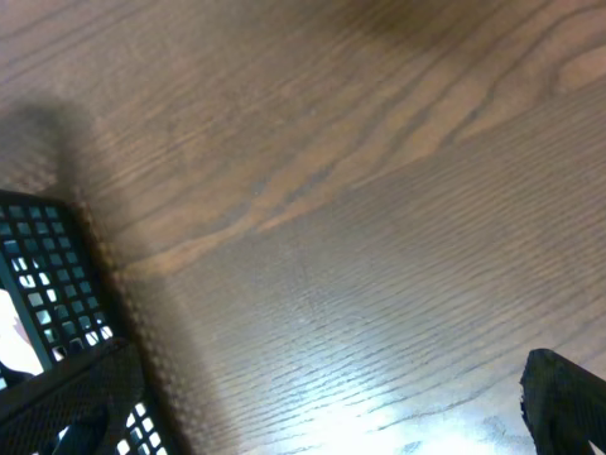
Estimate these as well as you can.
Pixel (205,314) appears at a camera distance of 31.5 centimetres.
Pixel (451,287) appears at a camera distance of 27.2 centimetres.
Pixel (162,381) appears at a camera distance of 32.6 centimetres.
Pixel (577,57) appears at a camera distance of 24.5 centimetres.
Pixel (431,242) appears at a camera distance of 27.3 centimetres.
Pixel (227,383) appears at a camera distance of 31.4 centimetres.
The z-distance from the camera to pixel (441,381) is 27.7 centimetres.
